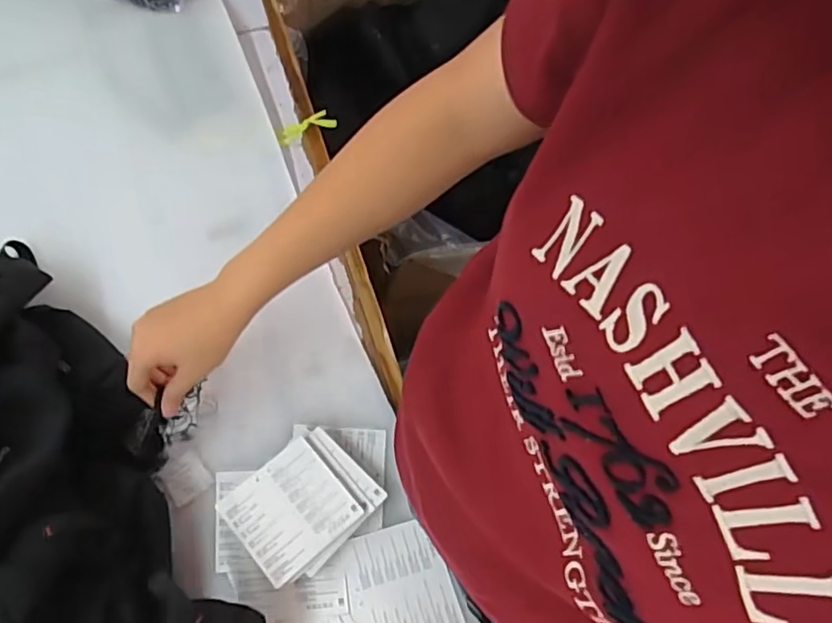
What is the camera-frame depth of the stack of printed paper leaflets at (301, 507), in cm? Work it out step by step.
Edges: (246, 554), (353, 457)
Real size across the view ≈ 13.2 cm
Apparent size = √((353 − 246)² + (554 − 457)²) = 144 px
Focal length ≈ 610 px
Depth = focal length × real size / apparent size = 610 × 13.2 / 144 = 55.9 cm
